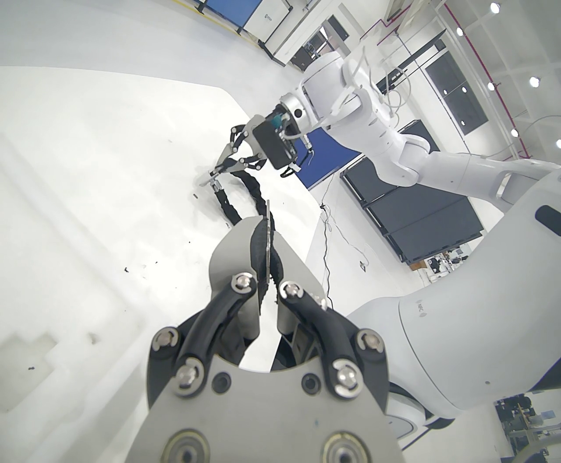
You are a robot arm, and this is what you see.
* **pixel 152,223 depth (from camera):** 12.1 in.
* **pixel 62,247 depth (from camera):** 8.1 in.
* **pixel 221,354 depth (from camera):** 2.9 in.
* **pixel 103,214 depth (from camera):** 10.3 in.
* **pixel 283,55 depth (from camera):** 188.1 in.
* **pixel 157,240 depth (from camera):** 11.8 in.
